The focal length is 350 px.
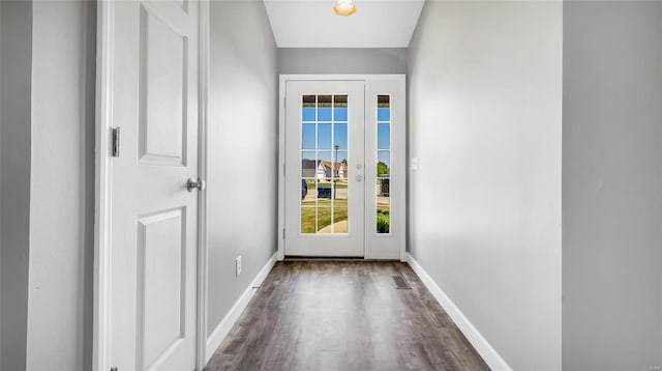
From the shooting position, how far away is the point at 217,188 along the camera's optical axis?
1.86m

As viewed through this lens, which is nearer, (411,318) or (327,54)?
(411,318)

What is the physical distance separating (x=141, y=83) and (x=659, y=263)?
5.77 ft

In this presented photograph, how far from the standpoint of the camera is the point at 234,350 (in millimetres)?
1781

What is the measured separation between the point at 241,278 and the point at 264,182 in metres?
1.04

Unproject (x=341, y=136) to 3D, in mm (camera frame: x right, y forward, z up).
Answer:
(118, 3820, 533)

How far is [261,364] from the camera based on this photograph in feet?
5.43

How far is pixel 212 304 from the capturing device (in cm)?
178

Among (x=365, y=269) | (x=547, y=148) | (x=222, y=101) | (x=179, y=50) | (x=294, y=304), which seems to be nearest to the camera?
(x=547, y=148)

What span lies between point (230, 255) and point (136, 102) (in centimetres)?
116

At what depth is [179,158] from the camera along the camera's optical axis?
4.83ft

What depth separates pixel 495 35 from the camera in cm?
160

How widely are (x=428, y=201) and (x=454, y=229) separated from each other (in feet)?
2.22

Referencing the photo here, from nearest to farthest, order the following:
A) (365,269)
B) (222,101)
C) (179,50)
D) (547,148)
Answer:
1. (547,148)
2. (179,50)
3. (222,101)
4. (365,269)

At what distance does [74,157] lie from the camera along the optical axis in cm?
89

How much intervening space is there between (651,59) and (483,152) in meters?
0.73

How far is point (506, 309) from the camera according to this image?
1.50 meters

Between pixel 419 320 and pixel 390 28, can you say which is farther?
pixel 390 28

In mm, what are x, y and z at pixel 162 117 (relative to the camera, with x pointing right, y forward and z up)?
(-633, 1328, 255)

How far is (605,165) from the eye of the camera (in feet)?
3.64

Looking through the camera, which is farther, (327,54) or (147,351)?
(327,54)

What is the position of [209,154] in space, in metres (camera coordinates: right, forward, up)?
(-0.60, 1.74, 0.15)

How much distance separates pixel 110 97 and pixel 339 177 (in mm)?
2915
